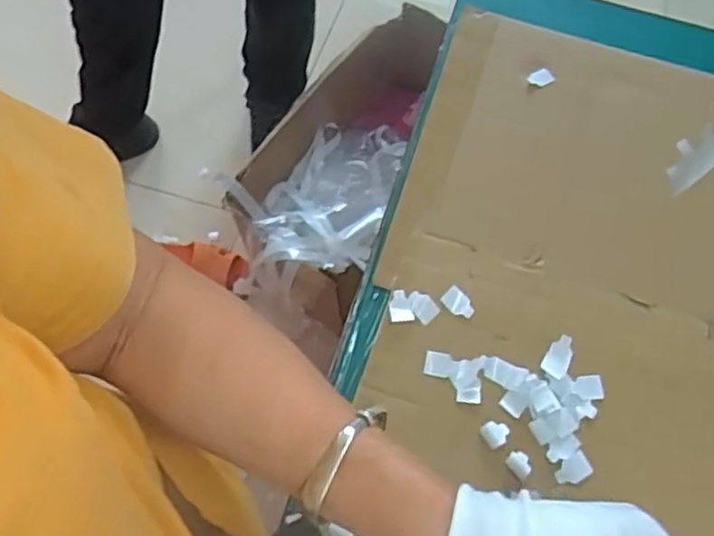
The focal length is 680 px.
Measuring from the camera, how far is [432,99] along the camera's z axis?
63.0 cm

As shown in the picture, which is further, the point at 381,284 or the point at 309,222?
the point at 309,222

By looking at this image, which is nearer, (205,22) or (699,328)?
(699,328)

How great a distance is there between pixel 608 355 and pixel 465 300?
4.78 inches

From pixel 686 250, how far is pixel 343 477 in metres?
0.404

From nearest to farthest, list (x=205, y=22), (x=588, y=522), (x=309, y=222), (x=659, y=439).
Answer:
(x=588, y=522), (x=659, y=439), (x=309, y=222), (x=205, y=22)

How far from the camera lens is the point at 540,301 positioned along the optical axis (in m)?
0.563

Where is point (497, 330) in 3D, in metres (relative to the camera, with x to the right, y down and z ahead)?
(0.116, 0.049, 0.556)

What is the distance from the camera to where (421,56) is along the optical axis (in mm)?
1289

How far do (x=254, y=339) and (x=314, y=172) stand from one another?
0.914 m

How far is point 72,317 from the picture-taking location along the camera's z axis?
0.959 feet

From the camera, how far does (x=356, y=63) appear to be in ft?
4.414

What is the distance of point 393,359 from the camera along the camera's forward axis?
55.8 centimetres

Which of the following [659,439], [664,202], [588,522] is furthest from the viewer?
[664,202]

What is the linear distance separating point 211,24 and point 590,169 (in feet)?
2.844

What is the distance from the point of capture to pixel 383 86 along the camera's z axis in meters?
1.396

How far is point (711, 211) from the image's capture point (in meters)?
0.577

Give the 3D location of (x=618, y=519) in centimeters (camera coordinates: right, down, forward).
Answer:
(11.1, 10.3, 29.3)

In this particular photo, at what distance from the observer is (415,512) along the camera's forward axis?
0.308 m

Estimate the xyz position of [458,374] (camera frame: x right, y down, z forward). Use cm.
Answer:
(8.2, 8.1, 54.8)

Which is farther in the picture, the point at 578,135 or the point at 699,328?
the point at 578,135

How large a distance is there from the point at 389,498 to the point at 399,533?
0.015 meters

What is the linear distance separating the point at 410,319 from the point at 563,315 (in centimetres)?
12.6
